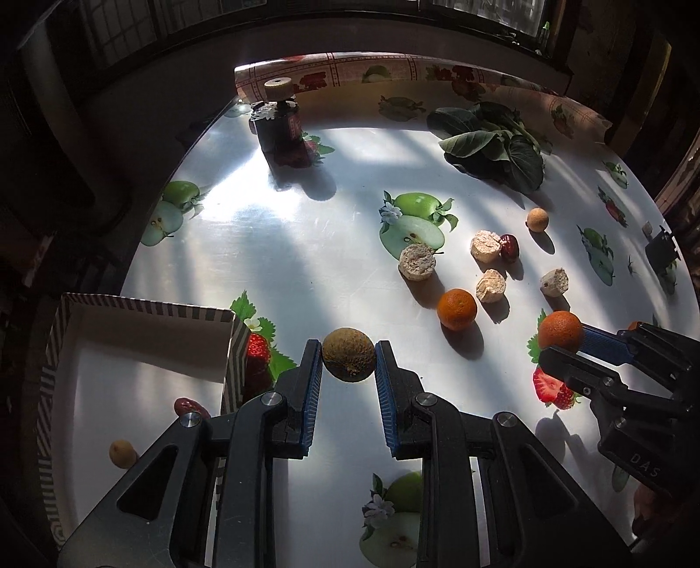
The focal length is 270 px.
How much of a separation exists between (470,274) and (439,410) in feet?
0.582

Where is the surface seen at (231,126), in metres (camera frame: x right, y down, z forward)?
(-0.174, -0.242, 0.329)

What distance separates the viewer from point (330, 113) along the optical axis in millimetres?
353

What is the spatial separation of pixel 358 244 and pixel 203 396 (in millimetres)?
180

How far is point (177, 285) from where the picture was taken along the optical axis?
0.215 metres

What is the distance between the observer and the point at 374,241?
0.781 ft

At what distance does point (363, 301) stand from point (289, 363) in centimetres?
7.5

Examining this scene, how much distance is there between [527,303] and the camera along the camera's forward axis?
0.682 feet

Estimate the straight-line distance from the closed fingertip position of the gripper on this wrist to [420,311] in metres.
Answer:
0.098

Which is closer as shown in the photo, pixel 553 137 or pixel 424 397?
pixel 424 397

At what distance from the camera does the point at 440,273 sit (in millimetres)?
223

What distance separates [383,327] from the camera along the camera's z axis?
0.202m

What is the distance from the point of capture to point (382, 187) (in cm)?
27.1

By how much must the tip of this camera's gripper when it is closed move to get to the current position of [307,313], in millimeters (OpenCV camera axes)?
(-30, -13, 77)

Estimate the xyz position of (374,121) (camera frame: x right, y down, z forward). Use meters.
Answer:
(0.041, -0.242, 0.341)

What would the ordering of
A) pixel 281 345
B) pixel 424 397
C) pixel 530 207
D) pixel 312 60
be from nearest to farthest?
pixel 424 397, pixel 281 345, pixel 530 207, pixel 312 60

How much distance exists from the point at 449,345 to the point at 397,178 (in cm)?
18.7

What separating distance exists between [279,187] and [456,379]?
25.3 centimetres

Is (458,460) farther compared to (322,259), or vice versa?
(322,259)

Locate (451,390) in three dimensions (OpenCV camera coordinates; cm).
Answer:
(7.7, 7.8, 17.8)

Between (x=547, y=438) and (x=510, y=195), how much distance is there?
26.7cm

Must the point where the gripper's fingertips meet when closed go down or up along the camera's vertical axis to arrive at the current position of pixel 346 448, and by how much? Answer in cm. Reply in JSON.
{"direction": "down", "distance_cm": 7.6}

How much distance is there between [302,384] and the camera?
8.7 cm

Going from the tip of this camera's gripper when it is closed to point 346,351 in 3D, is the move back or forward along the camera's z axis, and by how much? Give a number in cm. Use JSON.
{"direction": "back", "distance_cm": 1.9}

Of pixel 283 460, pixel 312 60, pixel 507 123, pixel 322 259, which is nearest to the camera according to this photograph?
pixel 283 460

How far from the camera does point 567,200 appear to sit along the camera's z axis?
0.909ft

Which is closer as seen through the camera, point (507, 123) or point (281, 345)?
point (281, 345)
